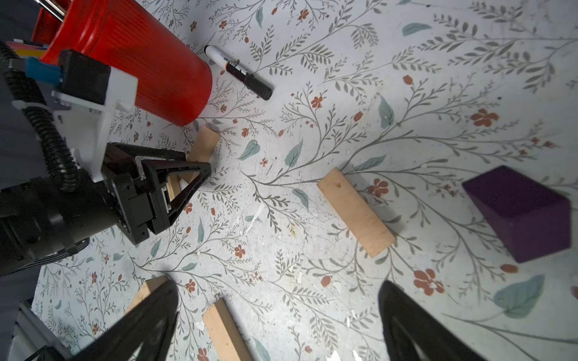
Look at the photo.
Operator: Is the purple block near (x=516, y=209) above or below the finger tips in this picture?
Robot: In the picture, the purple block near (x=516, y=209) is above the finger tips.
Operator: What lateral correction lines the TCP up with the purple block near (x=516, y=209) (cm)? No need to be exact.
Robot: About 15 centimetres to the right, I think.
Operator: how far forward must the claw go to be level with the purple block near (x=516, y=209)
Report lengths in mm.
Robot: Close to 38 millimetres.
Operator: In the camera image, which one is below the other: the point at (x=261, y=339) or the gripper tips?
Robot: In the camera image, the point at (x=261, y=339) is below the gripper tips.
